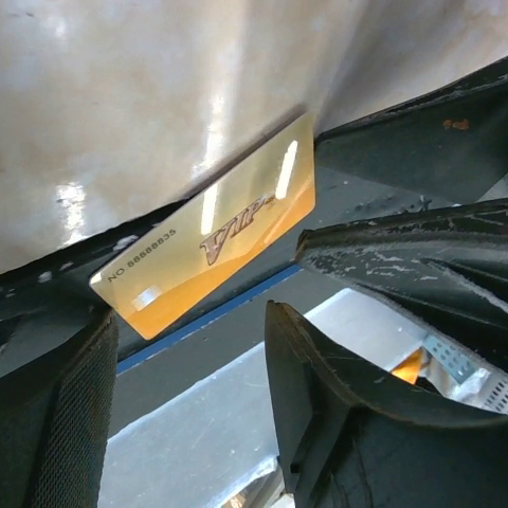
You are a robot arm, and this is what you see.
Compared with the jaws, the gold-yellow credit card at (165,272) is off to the left.
